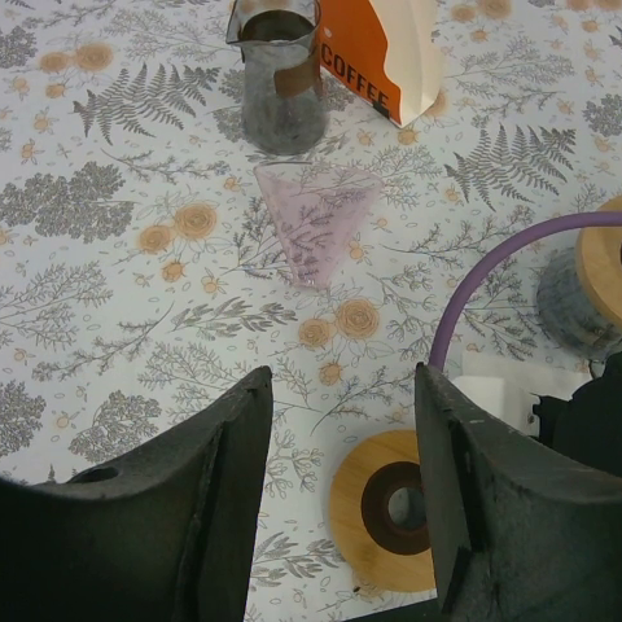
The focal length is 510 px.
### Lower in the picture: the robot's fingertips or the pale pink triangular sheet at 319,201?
the robot's fingertips

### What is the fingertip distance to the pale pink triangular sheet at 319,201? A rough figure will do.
372 millimetres

